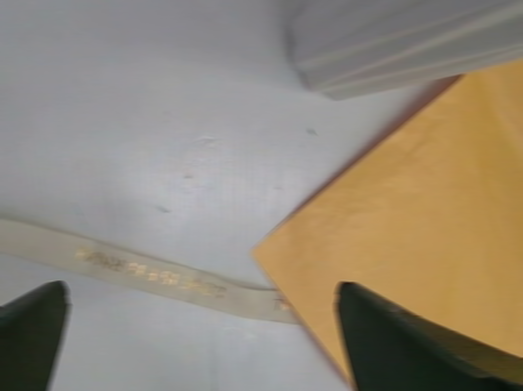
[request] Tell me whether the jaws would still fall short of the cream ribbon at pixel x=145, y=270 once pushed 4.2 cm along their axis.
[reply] yep
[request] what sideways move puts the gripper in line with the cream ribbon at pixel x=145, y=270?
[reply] 4.0 cm to the left
